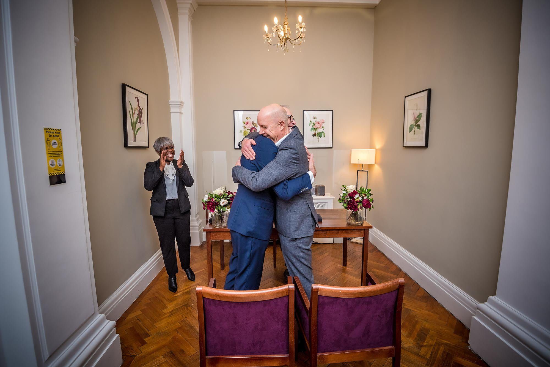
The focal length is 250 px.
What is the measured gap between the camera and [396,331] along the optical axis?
128 centimetres

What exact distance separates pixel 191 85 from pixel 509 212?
4.44 m

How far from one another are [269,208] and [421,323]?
1.86 m

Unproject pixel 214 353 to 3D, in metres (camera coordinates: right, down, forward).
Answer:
(-0.30, 0.84, 1.25)

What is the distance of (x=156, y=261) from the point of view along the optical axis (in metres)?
3.42

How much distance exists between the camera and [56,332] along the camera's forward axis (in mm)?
1426

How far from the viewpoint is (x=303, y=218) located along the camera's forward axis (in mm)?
1990

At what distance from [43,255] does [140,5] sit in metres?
3.16

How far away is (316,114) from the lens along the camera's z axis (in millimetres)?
4684

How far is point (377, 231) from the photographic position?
439 cm

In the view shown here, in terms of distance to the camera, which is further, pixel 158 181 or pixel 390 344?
pixel 158 181

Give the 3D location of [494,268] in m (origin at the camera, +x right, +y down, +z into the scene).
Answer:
(1.89, 0.73, 2.18)

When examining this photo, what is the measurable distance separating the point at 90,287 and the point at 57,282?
326mm

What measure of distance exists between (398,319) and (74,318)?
1876 millimetres

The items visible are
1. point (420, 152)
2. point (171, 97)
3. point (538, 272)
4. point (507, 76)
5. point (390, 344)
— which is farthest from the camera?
point (171, 97)

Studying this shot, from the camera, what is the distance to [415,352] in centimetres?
205

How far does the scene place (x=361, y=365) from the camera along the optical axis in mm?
1938

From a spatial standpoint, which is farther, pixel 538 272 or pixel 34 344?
pixel 538 272

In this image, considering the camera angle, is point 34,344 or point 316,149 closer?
point 34,344

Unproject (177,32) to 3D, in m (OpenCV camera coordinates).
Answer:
(-1.60, -2.46, 4.14)

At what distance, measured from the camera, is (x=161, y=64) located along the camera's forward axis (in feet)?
12.4

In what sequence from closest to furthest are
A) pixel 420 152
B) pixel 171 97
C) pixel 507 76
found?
pixel 507 76 < pixel 420 152 < pixel 171 97

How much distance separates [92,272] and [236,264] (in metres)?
1.00
